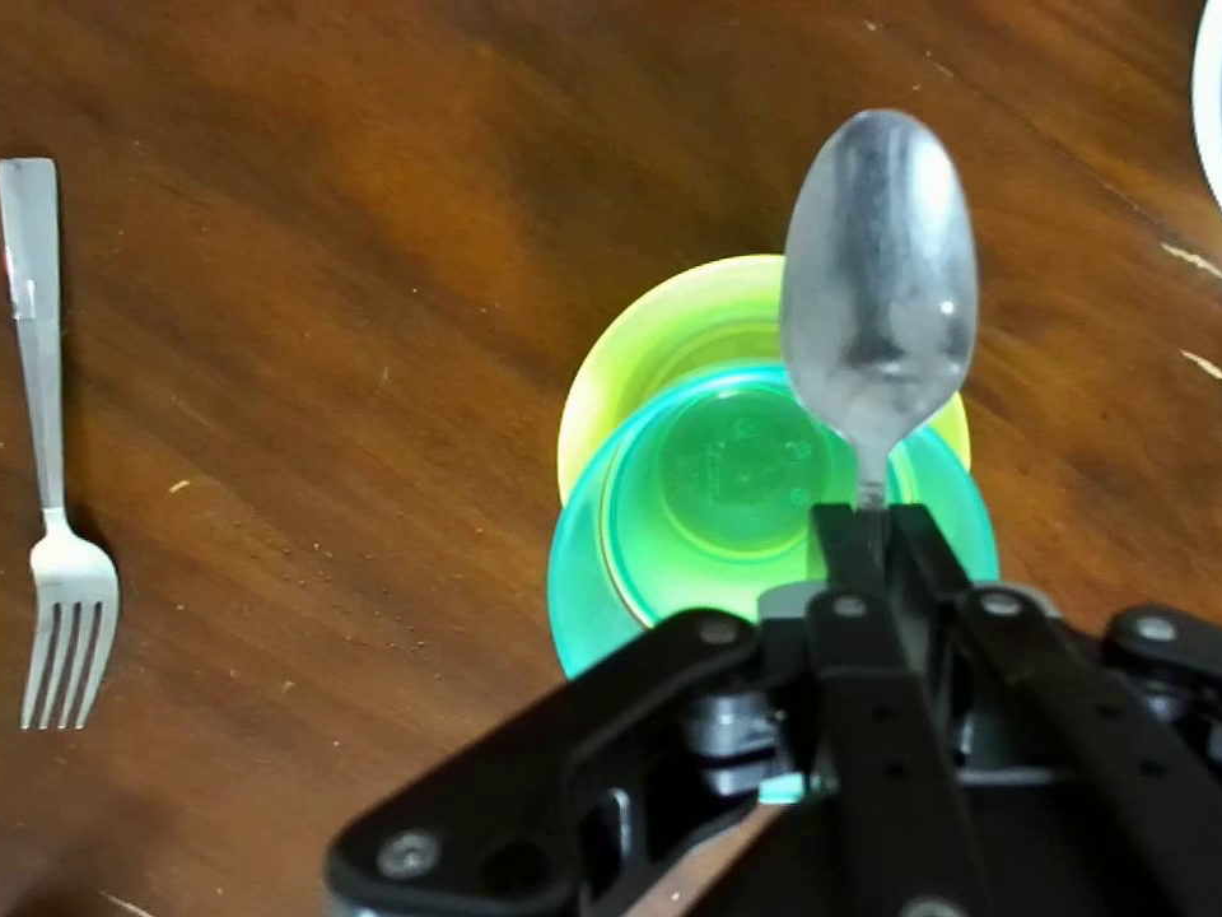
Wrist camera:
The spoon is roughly 0.035 meters across.
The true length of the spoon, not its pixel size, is 0.069 meters.
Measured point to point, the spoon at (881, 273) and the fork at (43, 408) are 0.292 meters apart.
